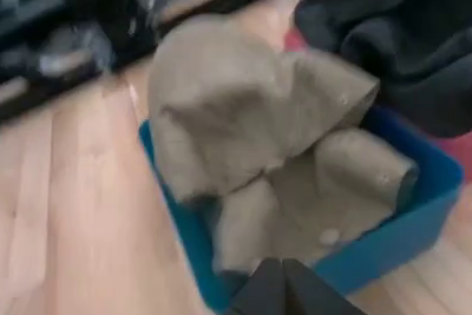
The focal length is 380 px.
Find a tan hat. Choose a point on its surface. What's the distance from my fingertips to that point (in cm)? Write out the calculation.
Where the fingertips would meet: at (282, 275), depth ~ 10.9 cm
Tan hat: at (266, 136), depth ~ 29.5 cm
Forward = object depth - fingertip depth = 29.5 - 10.9 = 18.6 cm
Right of the fingertips ~ 0.6 cm
Down from the fingertips ~ -7.5 cm
Straight-line distance = sqrt(forward**2 + right**2 + down**2) = sqrt(18.6**2 + 0.6**2 + (-7.5)**2) = 20.1 cm
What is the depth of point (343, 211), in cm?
31.1
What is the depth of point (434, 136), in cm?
27.1
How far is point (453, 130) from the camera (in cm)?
26.7
